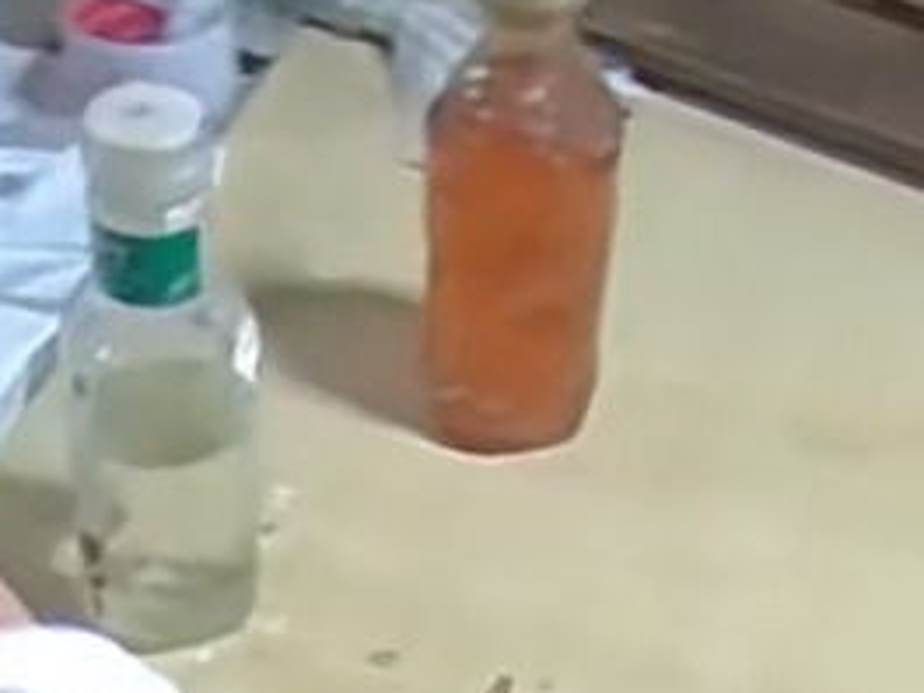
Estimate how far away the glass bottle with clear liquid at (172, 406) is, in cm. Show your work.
Opposite edges: (154, 83), (154, 661)
True size ≈ 19.3 cm
Apparent size = 661 − 83 = 578 px
Focal length ≈ 2050 px
Distance from the camera = focal length × true size / apparent size = 2050 × 19.3 / 578 = 68.5 cm
